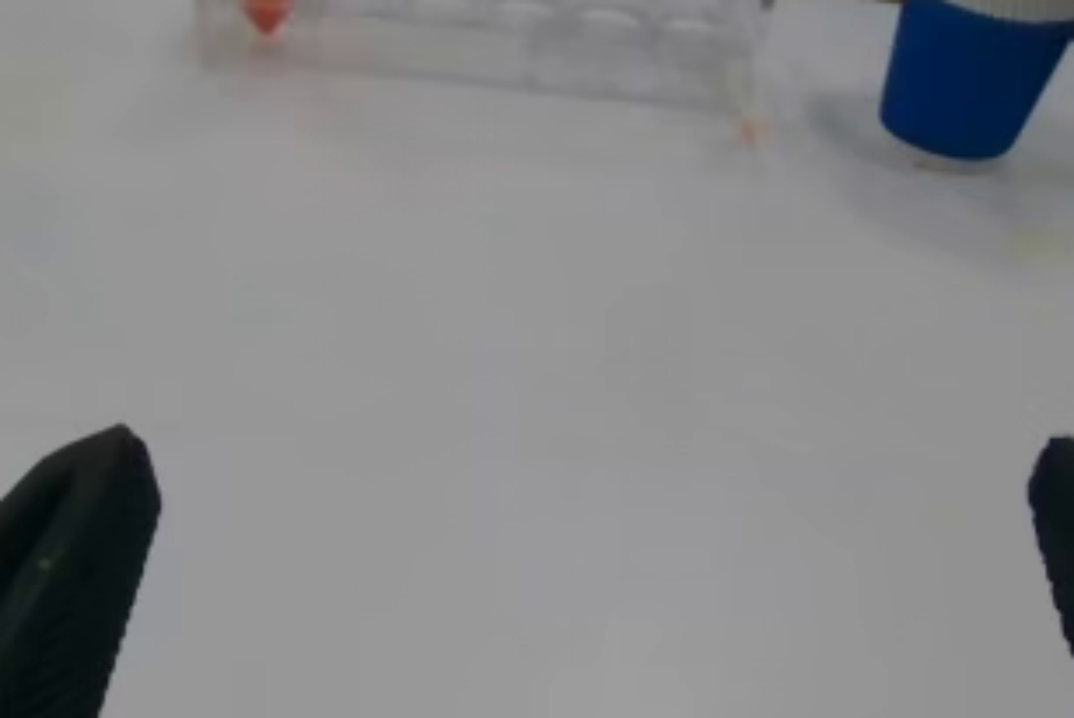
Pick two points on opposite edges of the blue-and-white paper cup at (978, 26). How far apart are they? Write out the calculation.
Actual size ≈ 6.2 cm
Endpoints: (903, 11), (1064, 43)
Apparent size = √((1064 - 903)² + (43 - 11)²) = 164 px
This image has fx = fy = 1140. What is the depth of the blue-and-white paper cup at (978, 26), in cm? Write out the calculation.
Depth = focal length · actual size / apparent size = 1140 · 6.2 / 164 = 43.1 cm
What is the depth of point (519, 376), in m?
0.357
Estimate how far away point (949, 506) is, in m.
0.331
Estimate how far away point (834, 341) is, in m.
0.385
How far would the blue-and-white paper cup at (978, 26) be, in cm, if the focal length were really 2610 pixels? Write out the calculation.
Depth = focal length · actual size / apparent size = 2610 · 6.2 / 164 = 98.7 cm
